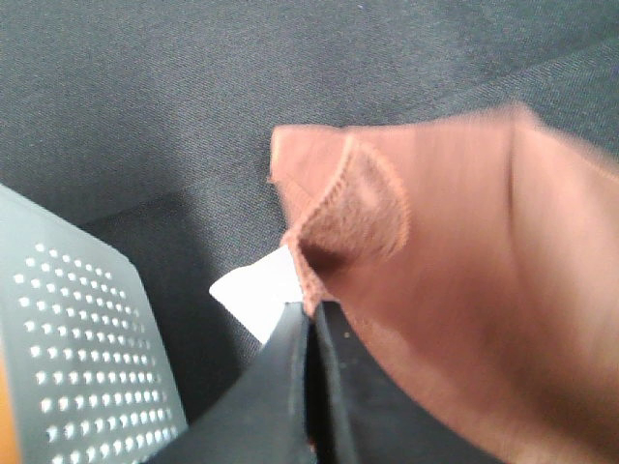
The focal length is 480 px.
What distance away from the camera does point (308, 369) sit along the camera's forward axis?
9.8cm

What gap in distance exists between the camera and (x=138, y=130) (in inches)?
14.32

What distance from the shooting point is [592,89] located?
12.67 inches

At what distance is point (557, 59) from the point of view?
332 millimetres

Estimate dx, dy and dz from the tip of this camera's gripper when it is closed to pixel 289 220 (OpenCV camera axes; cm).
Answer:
(-1.2, -2.5, 20.0)

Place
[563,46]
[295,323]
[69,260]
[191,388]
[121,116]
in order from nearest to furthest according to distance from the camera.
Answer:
[295,323], [69,260], [191,388], [563,46], [121,116]

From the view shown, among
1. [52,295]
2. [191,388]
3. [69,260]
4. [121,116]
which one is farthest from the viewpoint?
[121,116]

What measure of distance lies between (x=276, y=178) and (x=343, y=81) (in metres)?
0.09

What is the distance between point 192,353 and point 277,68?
0.21 m

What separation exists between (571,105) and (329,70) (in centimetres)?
16.7

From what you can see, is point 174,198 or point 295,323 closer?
point 295,323

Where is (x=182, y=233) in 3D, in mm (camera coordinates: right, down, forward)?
(-87, 16, 332)

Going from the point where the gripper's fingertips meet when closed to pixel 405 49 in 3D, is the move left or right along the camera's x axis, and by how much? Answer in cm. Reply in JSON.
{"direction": "right", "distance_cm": 7.2}

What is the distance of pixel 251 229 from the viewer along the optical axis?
1.067 feet

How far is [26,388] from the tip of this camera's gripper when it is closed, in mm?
98

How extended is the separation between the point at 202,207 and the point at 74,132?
0.412 feet

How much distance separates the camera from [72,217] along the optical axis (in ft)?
1.14

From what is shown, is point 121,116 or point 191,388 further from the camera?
point 121,116

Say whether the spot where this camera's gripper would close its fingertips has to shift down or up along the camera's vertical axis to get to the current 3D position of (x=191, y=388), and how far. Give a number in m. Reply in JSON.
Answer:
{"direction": "down", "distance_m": 0.078}

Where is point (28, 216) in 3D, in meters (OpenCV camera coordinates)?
(-0.119, 0.002, 0.206)

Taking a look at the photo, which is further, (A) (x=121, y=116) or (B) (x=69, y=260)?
(A) (x=121, y=116)

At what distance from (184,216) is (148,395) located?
13.1cm

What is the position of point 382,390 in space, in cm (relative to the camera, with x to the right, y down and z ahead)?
(1.2, 2.9, 7.8)

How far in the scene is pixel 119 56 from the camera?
0.39 meters

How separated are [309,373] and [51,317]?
0.434ft

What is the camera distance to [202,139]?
353 mm

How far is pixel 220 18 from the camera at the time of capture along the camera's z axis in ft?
1.27
